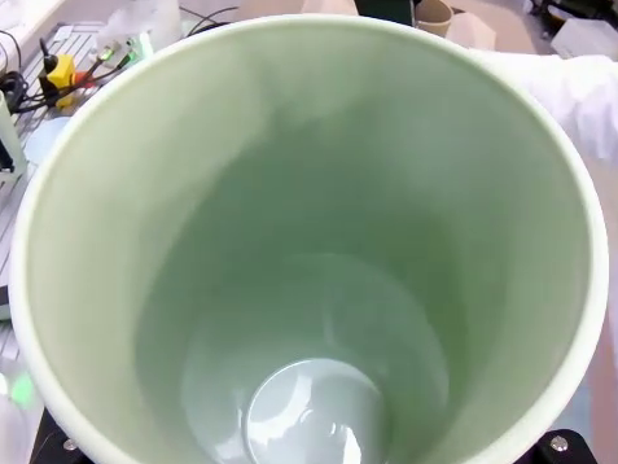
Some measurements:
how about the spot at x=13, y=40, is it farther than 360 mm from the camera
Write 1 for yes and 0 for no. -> 1
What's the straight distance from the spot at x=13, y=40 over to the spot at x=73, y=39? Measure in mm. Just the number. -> 148
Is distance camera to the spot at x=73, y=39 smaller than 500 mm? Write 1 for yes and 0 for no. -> 0
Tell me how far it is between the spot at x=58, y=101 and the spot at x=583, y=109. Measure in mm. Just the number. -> 880
